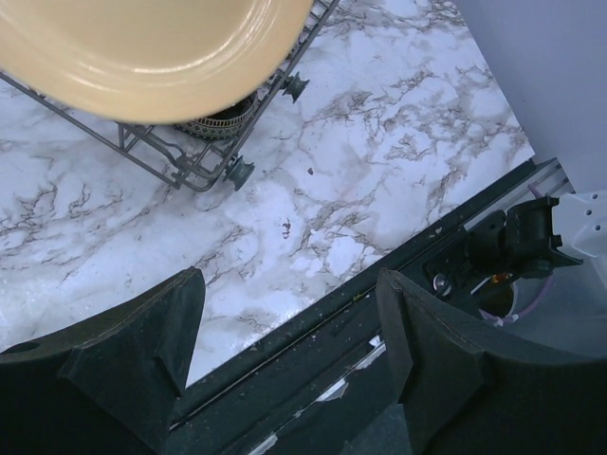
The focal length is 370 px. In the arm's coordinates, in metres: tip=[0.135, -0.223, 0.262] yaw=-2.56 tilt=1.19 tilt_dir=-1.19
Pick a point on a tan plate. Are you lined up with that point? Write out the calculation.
Tan plate: pixel (127, 61)
Going straight down, the gripper lands at: (189, 312)
Offset right in the image ≈ -0.073 m
Offset up in the image ≈ 0.125 m
Image right, in the arm's axes = (cos(yaw), sin(yaw)) = (cos(-2.56), sin(-2.56)) = (-0.836, -0.549)
Image up, in the arm's axes = (-sin(yaw), cos(yaw)) = (0.549, -0.836)
Move = offset right × image right + offset up × image up = -0.073 × (-0.836, -0.549) + 0.125 × (0.549, -0.836) = (0.130, -0.064) m
New position = tip + move = (0.135, -0.223) + (0.130, -0.064) = (0.265, -0.287) m
Length of the move = √(0.130² + (-0.064)²) = 0.145 m
Lined up (within 0.02 m)? 0.145 ≥ 0.02, so no
